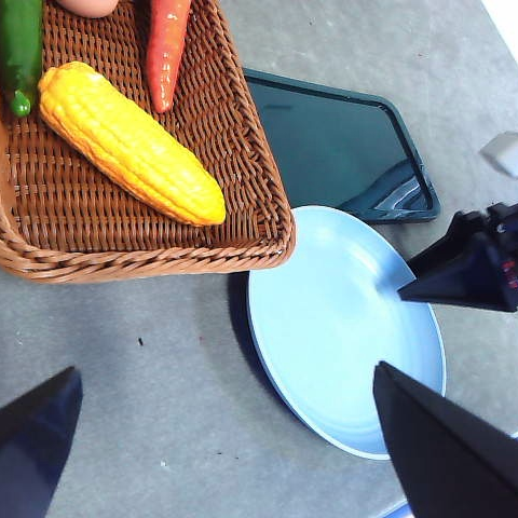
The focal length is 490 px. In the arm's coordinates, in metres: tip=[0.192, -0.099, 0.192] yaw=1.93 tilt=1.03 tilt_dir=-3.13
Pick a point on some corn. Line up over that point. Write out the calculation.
Corn: pixel (83, 107)
Going straight down, the gripper lands at: (62, 484)
Offset right in the picture ≈ -0.039 m, ignoring height (the point only appears right of the landing spot because of the viewpoint)
Offset up in the picture ≈ 0.193 m
Picture right, in the arm's axes = (cos(yaw), sin(yaw)) = (cos(1.93), sin(1.93)) = (-0.352, 0.936)
Picture up, in the arm's axes = (-sin(yaw), cos(yaw)) = (-0.936, -0.352)
Move = offset right × picture right + offset up × picture up = -0.039 × (-0.352, 0.936) + 0.193 × (-0.936, -0.352) = (-0.167, -0.104) m
Goal = tip + move = (0.192, -0.099) + (-0.167, -0.104) = (0.025, -0.203) m
Distance to move = √((-0.167)² + (-0.104)²) = 0.197 m
Already lined up (within 0.02 m)? 0.197 ≥ 0.02, so no
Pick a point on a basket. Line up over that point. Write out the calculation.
Basket: pixel (46, 216)
Going straight down, the gripper lands at: (62, 484)
Offset right in the picture ≈ -0.040 m
Offset up in the picture ≈ 0.145 m
Picture right, in the arm's axes = (cos(yaw), sin(yaw)) = (cos(1.93), sin(1.93)) = (-0.352, 0.936)
Picture up, in the arm's axes = (-sin(yaw), cos(yaw)) = (-0.936, -0.352)
Move = offset right × picture right + offset up × picture up = -0.040 × (-0.352, 0.936) + 0.145 × (-0.936, -0.352) = (-0.122, -0.088) m
Goal = tip + move = (0.192, -0.099) + (-0.122, -0.088) = (0.070, -0.187) m
Distance to move = √((-0.122)² + (-0.088)²) = 0.150 m
Already lined up (within 0.02 m)? 0.150 ≥ 0.02, so no
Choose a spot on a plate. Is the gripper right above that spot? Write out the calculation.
Plate: pixel (327, 312)
Going straight down, the gripper lands at: (62, 484)
Offset right in the picture ≈ 0.188 m
Offset up in the picture ≈ 0.142 m
Picture right, in the arm's axes = (cos(yaw), sin(yaw)) = (cos(1.93), sin(1.93)) = (-0.352, 0.936)
Picture up, in the arm's axes = (-sin(yaw), cos(yaw)) = (-0.936, -0.352)
Move = offset right × picture right + offset up × picture up = 0.188 × (-0.352, 0.936) + 0.142 × (-0.936, -0.352) = (-0.199, 0.126) m
Goal = tip + move = (0.192, -0.099) + (-0.199, 0.126) = (-0.007, 0.027) m
Distance to move = √((-0.199)² + 0.126²) = 0.236 m
Lined up (within 0.02 m)? 0.236 ≥ 0.02, so no
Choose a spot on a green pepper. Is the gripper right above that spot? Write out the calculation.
Green pepper: pixel (18, 18)
Going straight down, the gripper lands at: (62, 484)
Offset right in the picture ≈ -0.089 m
Offset up in the picture ≈ 0.262 m
Picture right, in the arm's axes = (cos(yaw), sin(yaw)) = (cos(1.93), sin(1.93)) = (-0.352, 0.936)
Picture up, in the arm's axes = (-sin(yaw), cos(yaw)) = (-0.936, -0.352)
Move = offset right × picture right + offset up × picture up = -0.089 × (-0.352, 0.936) + 0.262 × (-0.936, -0.352) = (-0.214, -0.176) m
Goal = tip + move = (0.192, -0.099) + (-0.214, -0.176) = (-0.022, -0.275) m
Distance to move = √((-0.214)² + (-0.176)²) = 0.277 m
Lined up (within 0.02 m)? 0.277 ≥ 0.02, so no
